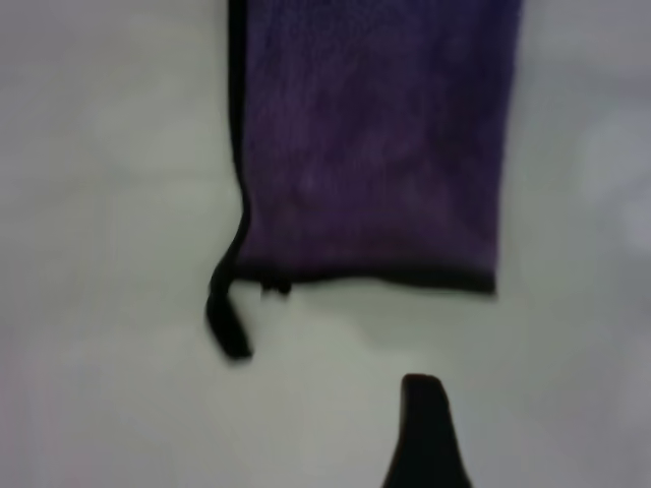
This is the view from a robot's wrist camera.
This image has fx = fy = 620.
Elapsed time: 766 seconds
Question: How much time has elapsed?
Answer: The elapsed time is 766 seconds.

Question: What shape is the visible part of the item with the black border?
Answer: It is roughly rectangular.

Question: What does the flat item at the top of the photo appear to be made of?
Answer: Soft fabric

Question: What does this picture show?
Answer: A blurry view of a purple-blue cloth with black edging lying on a pale surface, with a dark gripper finger tip at the bottom.

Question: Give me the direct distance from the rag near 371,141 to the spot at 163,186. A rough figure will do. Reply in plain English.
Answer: The distance is about 9 cm.

